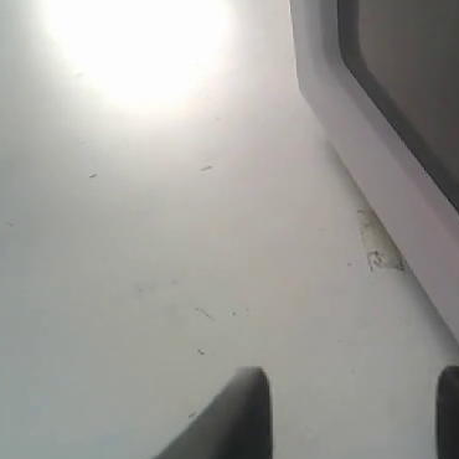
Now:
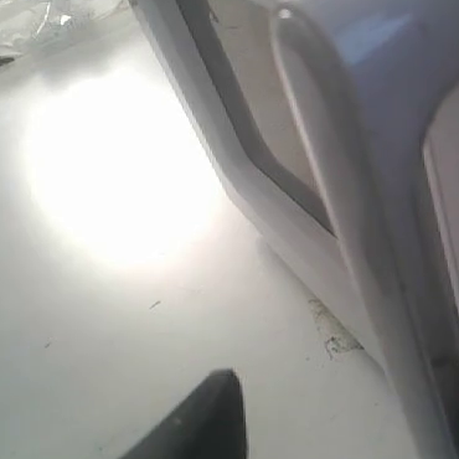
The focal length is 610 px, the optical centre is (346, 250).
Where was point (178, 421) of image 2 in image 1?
on the gripper
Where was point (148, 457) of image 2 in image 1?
on the gripper
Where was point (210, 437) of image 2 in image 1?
on the gripper
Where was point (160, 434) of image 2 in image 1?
on the gripper
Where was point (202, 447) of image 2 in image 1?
on the gripper
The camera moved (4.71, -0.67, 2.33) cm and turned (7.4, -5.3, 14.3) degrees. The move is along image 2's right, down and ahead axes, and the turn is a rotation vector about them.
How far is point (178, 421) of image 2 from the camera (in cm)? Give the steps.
Match in image 1: it moves with the camera, so can't triangulate
Depth by eye ≈ 9.7 cm
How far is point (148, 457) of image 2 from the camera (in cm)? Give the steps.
Match in image 1: it moves with the camera, so can't triangulate
Depth by eye ≈ 8.6 cm
